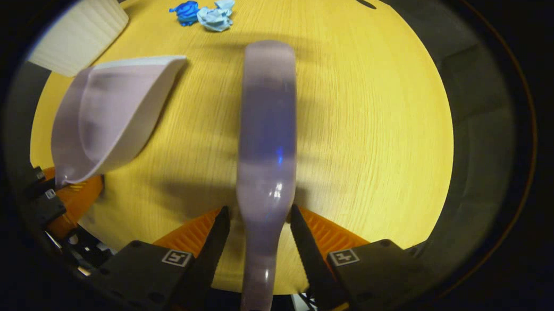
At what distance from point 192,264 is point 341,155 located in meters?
0.147

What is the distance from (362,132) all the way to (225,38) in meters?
0.181

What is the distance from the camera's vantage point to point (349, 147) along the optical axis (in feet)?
0.491

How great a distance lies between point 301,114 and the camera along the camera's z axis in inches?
5.75

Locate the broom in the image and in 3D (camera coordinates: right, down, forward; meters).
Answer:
[266,126], at (-0.006, -0.021, 0.106)

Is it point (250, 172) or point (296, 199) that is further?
point (296, 199)

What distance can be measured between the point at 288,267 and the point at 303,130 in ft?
0.537

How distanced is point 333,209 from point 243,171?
9.7 cm

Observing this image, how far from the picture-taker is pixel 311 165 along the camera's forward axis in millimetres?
147

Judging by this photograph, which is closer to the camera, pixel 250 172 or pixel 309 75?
pixel 250 172

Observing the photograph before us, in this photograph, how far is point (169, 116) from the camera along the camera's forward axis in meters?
0.137

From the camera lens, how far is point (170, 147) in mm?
137

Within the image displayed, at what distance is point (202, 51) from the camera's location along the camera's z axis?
0.134m

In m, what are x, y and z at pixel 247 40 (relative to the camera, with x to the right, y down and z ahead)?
(-0.027, -0.138, 0.139)

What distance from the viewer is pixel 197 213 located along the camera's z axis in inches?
5.55

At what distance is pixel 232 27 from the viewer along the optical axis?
0.135m

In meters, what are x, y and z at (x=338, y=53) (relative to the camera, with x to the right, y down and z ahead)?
(0.073, -0.127, 0.149)
